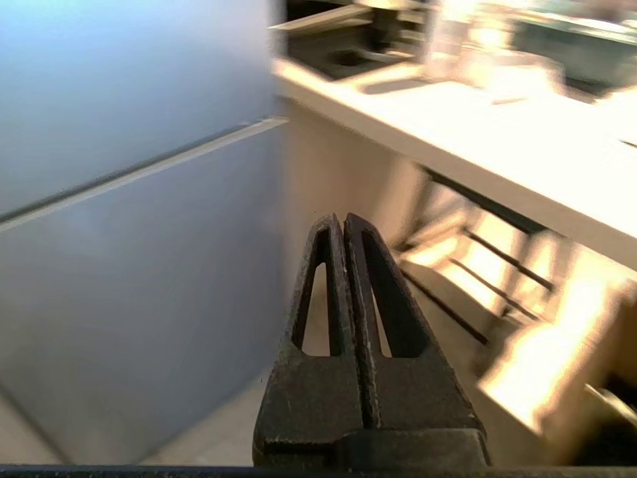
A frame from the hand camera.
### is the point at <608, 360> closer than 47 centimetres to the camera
no

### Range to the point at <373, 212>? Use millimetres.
Somewhere near 1345 millimetres.

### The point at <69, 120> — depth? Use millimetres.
About 564 millimetres.

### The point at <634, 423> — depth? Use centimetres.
I'd estimate 99 centimetres.

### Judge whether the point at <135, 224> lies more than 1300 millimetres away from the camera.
no

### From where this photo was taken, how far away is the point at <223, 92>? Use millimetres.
Maybe 699 millimetres.

